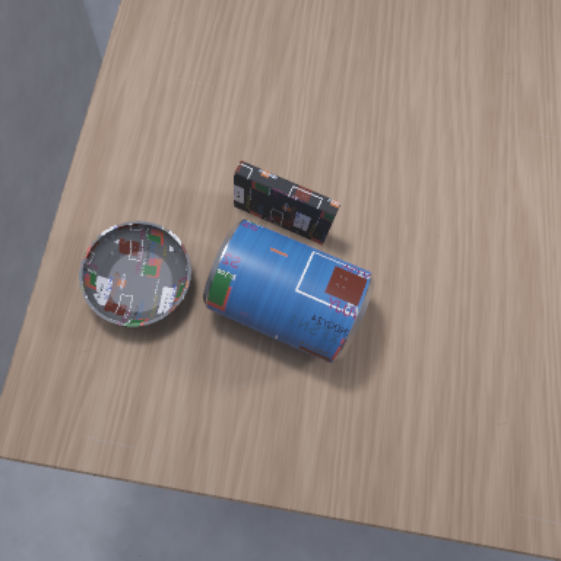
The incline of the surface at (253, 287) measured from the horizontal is 30 degrees.
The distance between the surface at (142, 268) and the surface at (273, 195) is 0.124 m.
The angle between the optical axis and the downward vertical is 19 degrees.
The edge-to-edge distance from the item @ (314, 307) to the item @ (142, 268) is 0.016 m.
